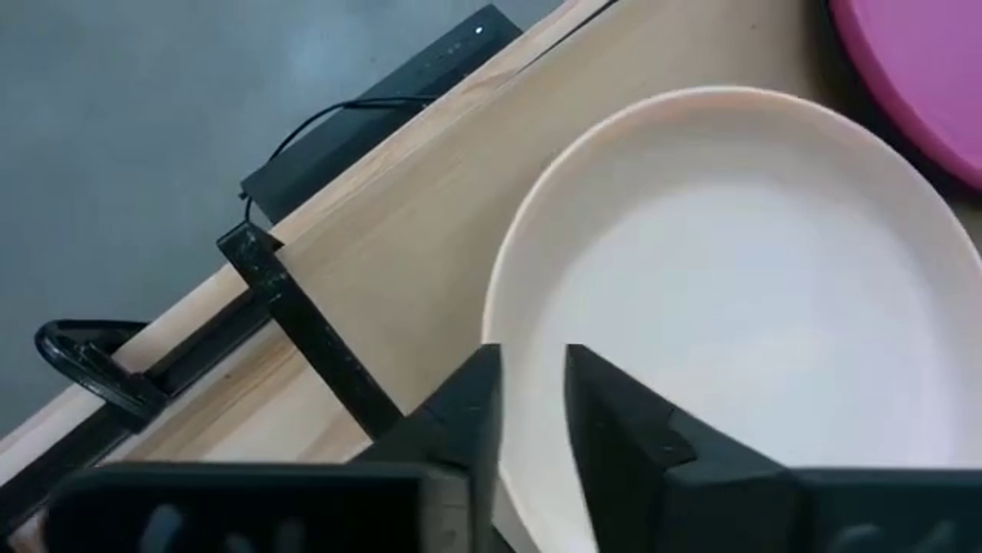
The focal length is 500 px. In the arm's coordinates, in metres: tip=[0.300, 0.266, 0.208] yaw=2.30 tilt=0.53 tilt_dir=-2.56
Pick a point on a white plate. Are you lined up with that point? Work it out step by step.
White plate: at (734, 248)
Where the gripper would land: (507, 367)
Error right in the image ~ 0.087 m
Error up in the image ~ 0.045 m
Image right, in the arm's axes = (cos(yaw), sin(yaw)) = (cos(2.30), sin(2.30)) = (-0.666, 0.746)
Image up, in the arm's axes = (-sin(yaw), cos(yaw)) = (-0.746, -0.666)
Move = error right * image right + error up * image up = 0.087 * (-0.666, 0.746) + 0.045 * (-0.746, -0.666) = (-0.092, 0.035) m
Goal = tip + move = (0.300, 0.266) + (-0.092, 0.035) = (0.208, 0.301) m
Distance to move = sqrt((-0.092)**2 + 0.035**2) = 0.098 m
Lined up (within 0.02 m)? 0.098 >= 0.02, so no
